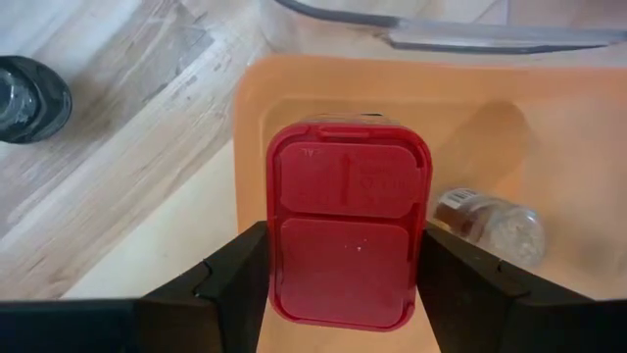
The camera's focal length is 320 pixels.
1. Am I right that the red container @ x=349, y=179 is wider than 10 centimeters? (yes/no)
no
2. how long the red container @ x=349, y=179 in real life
approximately 6.5 centimeters
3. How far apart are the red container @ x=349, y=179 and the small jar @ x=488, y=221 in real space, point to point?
approximately 10.1 centimeters
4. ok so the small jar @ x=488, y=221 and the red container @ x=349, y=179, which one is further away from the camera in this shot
the small jar
